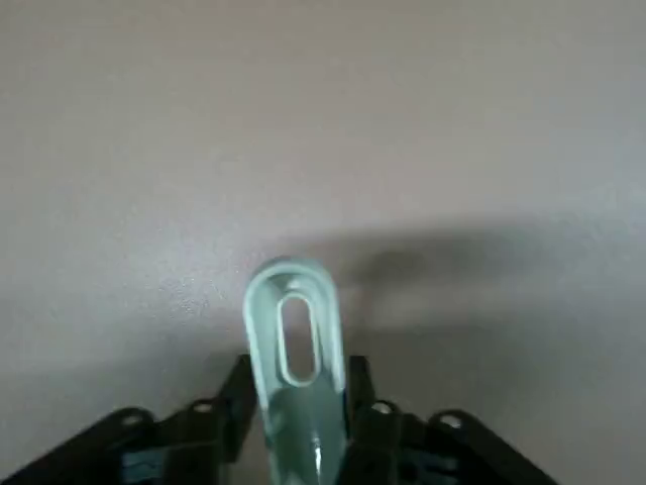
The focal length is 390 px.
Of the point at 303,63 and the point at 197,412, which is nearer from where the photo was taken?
the point at 197,412

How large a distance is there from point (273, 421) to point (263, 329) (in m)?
0.033

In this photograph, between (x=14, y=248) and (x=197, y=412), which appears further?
(x=14, y=248)

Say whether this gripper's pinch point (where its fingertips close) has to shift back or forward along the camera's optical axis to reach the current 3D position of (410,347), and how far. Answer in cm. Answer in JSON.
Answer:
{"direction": "forward", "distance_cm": 6.1}

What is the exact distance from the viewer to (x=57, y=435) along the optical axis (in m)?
0.217

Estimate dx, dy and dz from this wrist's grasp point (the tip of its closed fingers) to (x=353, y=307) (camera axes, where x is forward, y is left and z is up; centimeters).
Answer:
(6.3, -2.4, 1.7)

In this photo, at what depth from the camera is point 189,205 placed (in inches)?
8.87

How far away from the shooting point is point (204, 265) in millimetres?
223

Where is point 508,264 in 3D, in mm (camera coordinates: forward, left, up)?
(219, -103, -9)

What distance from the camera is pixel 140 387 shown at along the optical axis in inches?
8.59

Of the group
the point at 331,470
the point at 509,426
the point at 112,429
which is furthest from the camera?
the point at 509,426

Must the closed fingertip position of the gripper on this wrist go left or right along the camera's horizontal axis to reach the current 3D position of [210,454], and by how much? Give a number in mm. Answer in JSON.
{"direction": "left", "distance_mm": 17}

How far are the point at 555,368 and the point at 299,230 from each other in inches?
6.36

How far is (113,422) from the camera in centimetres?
10.0

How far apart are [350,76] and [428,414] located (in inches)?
7.77

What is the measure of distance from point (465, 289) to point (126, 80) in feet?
0.763

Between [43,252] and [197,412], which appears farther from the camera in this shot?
[43,252]

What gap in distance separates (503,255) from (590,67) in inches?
4.81

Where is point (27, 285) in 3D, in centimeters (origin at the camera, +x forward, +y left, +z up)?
(22.3, 17.1, -2.1)

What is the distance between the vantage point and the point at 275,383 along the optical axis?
0.133 m

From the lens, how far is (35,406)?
0.716ft

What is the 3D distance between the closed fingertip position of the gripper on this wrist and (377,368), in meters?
0.073

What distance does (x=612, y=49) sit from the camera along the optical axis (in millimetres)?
226

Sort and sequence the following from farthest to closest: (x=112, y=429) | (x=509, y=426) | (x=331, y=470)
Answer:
(x=509, y=426) > (x=331, y=470) > (x=112, y=429)

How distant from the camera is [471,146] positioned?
0.224 m

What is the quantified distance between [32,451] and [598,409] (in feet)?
1.030

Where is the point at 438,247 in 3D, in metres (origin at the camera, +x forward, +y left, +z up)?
(0.221, -0.064, 0.001)
